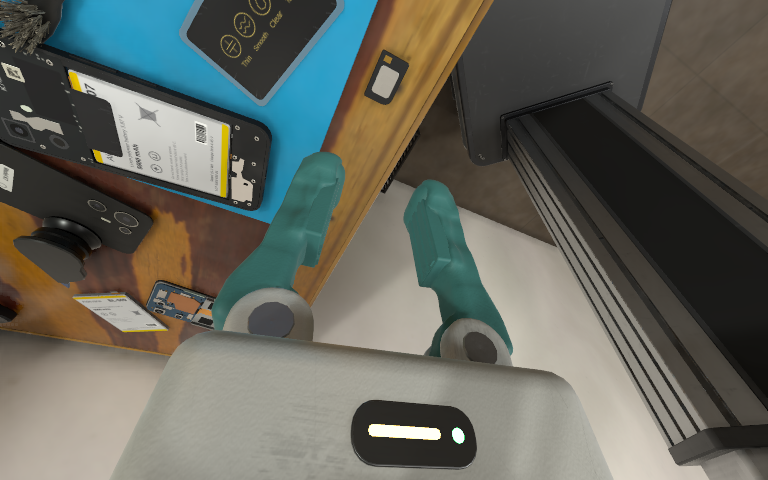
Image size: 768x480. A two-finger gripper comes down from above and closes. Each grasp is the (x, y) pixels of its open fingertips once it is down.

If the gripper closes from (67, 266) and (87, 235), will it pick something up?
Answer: No

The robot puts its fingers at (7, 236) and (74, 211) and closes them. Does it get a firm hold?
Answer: No

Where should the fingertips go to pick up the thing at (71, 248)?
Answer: [[19, 231], [110, 244]]

